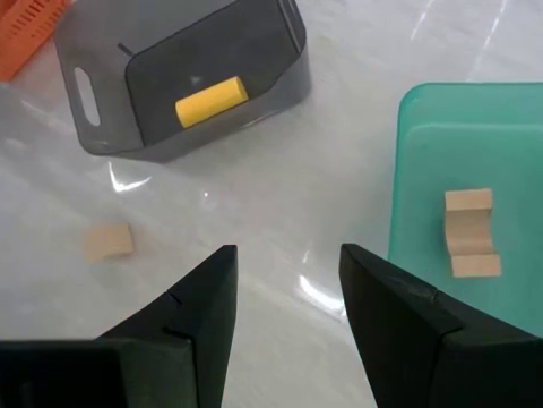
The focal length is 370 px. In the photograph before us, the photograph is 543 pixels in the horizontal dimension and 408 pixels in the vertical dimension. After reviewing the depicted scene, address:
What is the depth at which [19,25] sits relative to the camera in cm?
37.5

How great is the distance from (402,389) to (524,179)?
0.885ft

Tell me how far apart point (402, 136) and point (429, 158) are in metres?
0.028

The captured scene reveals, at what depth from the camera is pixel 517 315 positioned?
27.3 centimetres

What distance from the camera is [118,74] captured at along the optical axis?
369 millimetres

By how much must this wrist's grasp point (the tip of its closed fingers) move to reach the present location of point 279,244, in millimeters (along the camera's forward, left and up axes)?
(214, 0, -17)

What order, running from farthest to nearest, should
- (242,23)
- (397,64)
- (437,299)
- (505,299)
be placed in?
(242,23) → (397,64) → (505,299) → (437,299)

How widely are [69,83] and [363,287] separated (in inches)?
12.13

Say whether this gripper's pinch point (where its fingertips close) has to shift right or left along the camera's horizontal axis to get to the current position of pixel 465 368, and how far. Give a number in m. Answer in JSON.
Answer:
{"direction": "right", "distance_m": 0.021}

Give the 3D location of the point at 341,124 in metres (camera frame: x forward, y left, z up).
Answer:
(0.319, -0.060, 0.069)

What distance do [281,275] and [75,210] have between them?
0.234 m

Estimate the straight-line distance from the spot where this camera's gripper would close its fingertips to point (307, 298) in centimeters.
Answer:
21.5

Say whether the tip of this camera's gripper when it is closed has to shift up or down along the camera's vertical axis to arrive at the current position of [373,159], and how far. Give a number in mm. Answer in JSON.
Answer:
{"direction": "up", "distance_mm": 56}

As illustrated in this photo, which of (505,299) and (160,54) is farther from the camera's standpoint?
(160,54)

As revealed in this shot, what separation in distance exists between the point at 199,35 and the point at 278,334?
0.293 meters

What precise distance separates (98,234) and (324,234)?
20.8 centimetres

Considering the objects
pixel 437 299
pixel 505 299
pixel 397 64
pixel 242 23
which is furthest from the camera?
pixel 242 23

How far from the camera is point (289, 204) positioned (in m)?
0.325

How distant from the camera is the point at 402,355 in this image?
72 mm

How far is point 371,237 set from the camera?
0.999 feet

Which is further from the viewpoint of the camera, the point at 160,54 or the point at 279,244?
the point at 160,54

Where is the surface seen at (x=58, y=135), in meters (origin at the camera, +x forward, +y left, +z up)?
(0.399, 0.238, 0.076)

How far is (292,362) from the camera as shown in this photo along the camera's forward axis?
31.3cm

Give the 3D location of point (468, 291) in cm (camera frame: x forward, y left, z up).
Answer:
(28.2, -15.1, -6.7)

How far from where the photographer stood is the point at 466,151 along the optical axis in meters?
0.291

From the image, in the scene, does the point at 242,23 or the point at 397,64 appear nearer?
the point at 397,64

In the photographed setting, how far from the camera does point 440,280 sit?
0.288m
